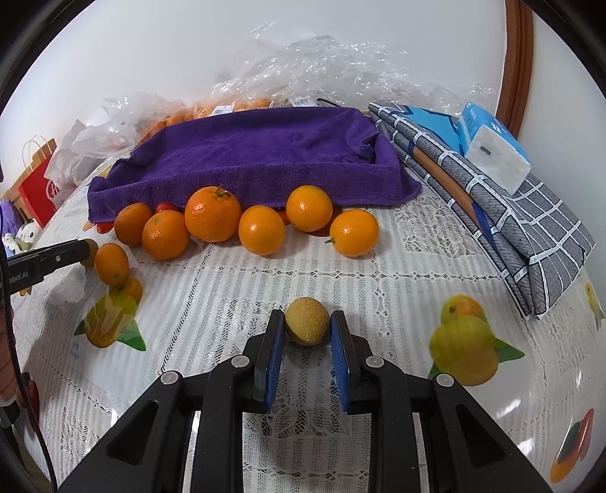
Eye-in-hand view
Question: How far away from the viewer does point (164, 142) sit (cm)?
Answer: Roughly 30 cm.

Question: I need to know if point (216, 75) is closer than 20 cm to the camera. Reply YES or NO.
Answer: NO.

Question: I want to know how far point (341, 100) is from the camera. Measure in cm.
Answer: Roughly 33 cm from the viewpoint.

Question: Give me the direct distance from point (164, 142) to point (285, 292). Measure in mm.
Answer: Estimated: 342 mm.

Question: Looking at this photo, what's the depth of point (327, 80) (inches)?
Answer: Approximately 14 in.

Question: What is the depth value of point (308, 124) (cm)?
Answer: I'd estimate 31 cm.

